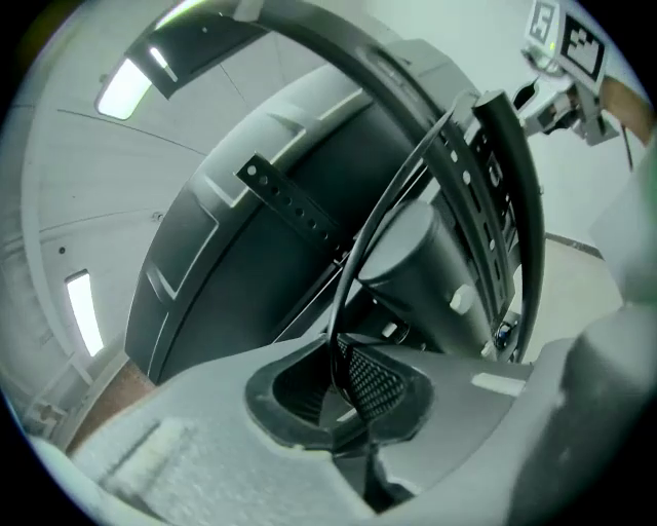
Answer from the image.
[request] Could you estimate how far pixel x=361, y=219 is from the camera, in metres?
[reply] 0.187 metres
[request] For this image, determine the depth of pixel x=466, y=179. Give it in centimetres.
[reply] 10.7 centimetres
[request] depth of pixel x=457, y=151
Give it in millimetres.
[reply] 99 millimetres
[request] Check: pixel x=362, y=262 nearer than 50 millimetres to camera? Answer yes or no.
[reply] no
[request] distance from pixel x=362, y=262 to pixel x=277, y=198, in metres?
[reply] 0.098 metres
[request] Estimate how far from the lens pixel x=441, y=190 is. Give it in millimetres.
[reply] 107 millimetres
